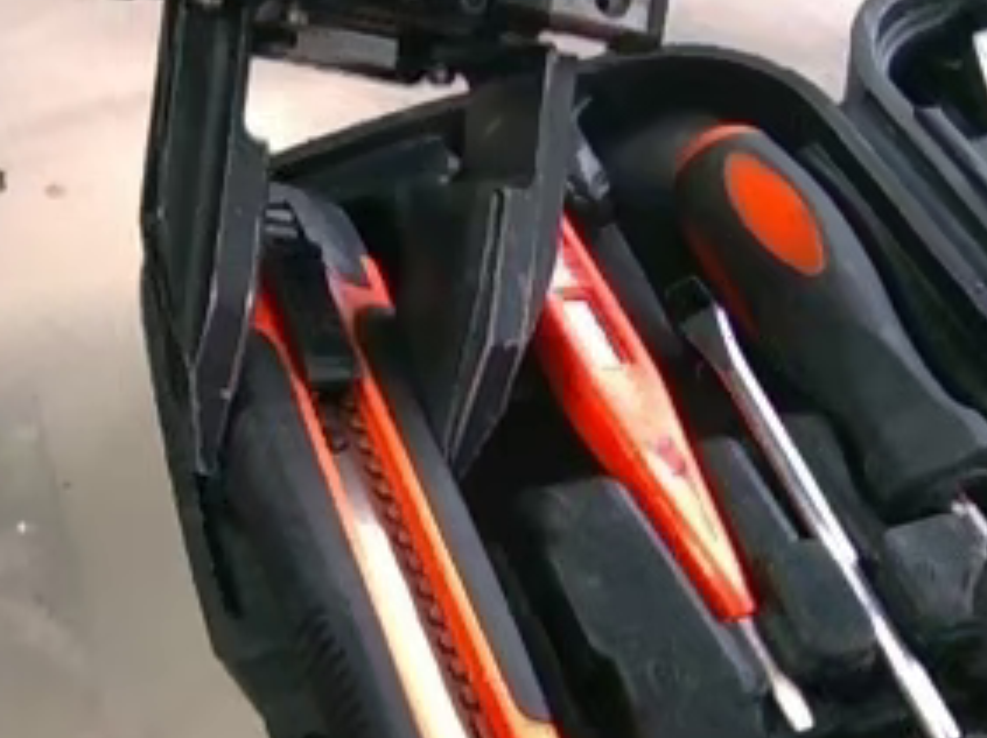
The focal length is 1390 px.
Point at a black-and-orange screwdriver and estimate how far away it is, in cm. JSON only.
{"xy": [771, 236], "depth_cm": 23.6}
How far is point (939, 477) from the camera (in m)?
0.211
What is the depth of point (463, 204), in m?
0.220
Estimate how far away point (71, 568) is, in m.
0.246
